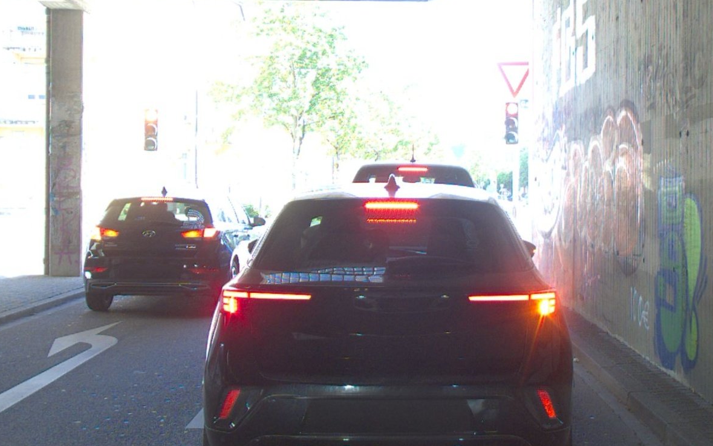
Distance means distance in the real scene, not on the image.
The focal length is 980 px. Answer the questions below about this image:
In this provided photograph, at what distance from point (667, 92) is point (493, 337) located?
4248 millimetres

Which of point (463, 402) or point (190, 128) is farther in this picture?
point (190, 128)

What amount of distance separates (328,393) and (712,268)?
357 cm

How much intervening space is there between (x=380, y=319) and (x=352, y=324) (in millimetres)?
125

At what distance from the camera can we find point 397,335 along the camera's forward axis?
432cm

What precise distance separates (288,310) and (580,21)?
8162 millimetres

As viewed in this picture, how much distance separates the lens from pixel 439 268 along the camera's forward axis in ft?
14.5

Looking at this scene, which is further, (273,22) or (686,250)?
(273,22)

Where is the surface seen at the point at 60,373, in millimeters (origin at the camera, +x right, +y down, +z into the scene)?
(-2399, 1156, 8210)

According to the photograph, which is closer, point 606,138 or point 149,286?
point 606,138

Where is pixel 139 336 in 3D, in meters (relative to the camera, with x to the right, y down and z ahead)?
(-2.20, 1.10, 10.20)

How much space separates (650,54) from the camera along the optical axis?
835 centimetres

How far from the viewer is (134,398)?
7279 millimetres

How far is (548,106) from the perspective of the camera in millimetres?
14119

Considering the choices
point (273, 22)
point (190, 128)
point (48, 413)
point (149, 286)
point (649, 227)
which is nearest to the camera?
point (48, 413)

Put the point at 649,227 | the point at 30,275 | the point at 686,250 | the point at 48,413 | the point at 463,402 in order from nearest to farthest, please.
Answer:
the point at 463,402 → the point at 48,413 → the point at 686,250 → the point at 649,227 → the point at 30,275

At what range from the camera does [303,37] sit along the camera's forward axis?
181ft

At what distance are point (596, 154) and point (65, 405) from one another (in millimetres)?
6234

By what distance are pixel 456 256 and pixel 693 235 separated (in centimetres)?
344

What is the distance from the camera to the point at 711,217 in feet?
22.1

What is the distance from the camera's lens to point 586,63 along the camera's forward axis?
36.9ft

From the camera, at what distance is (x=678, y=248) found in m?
7.51

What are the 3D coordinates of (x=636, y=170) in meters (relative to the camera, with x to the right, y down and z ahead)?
(2.60, -0.46, 8.89)
